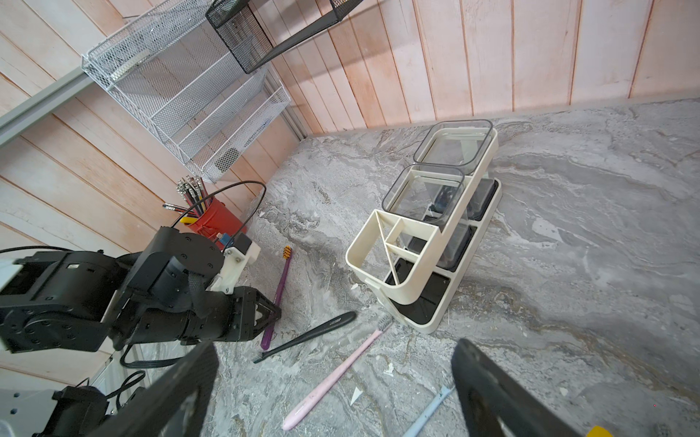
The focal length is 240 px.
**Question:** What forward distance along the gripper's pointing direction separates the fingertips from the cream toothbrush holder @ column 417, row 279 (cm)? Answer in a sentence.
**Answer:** Only counting the approach direction, the cream toothbrush holder @ column 417, row 279 is forward of the fingertip plane by 12.3cm.

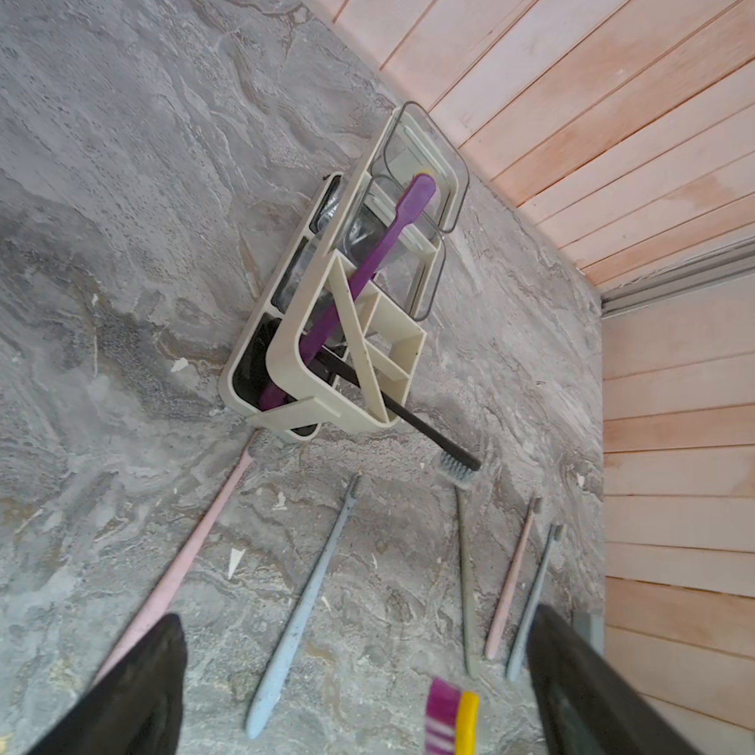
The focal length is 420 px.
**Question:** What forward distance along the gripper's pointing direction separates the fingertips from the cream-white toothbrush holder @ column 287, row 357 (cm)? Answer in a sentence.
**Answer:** Only counting the approach direction, the cream-white toothbrush holder @ column 287, row 357 is forward of the fingertip plane by 14.0cm.

